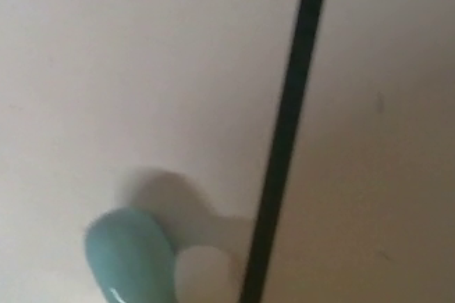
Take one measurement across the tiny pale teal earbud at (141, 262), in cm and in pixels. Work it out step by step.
True size ≈ 1.5 cm
Edges: (98, 284), (171, 247)
Size in the image = sqrt((171 - 98)^2 + (284 - 247)^2) = 82 px
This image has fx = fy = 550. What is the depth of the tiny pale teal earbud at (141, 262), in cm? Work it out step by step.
Depth = focal length * true size / size in the image = 550 * 1.5 / 82 = 10.1 cm
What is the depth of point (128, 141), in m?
0.103
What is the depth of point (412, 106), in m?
0.079
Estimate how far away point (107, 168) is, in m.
0.106
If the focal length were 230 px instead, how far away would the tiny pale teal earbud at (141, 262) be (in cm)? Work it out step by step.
Depth = focal length * true size / size in the image = 230 * 1.5 / 82 = 4.2 cm
